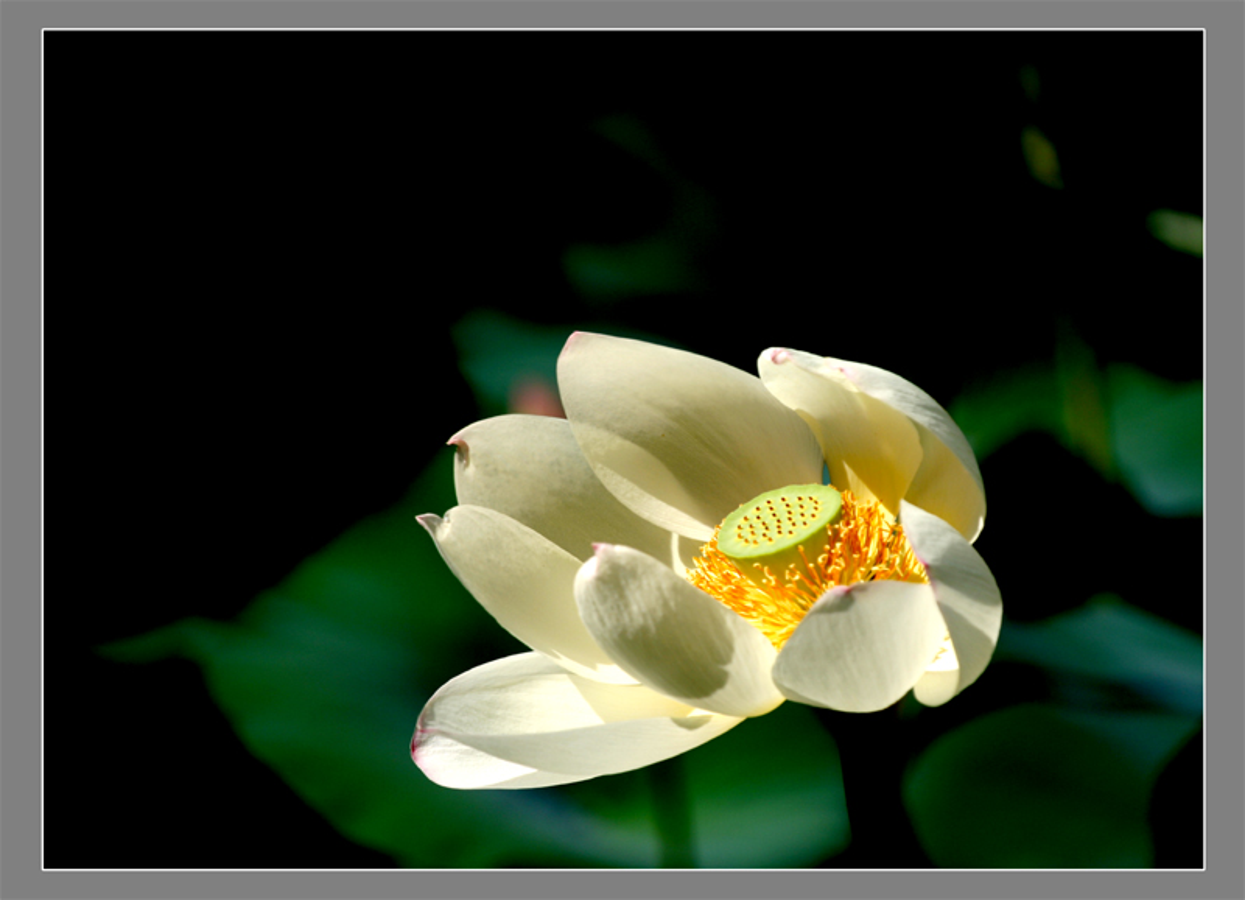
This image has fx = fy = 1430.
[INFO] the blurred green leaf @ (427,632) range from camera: 507 mm.
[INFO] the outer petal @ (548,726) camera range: 406 mm.
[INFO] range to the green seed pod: 417 mm.
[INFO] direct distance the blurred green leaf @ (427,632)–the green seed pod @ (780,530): 152 mm.
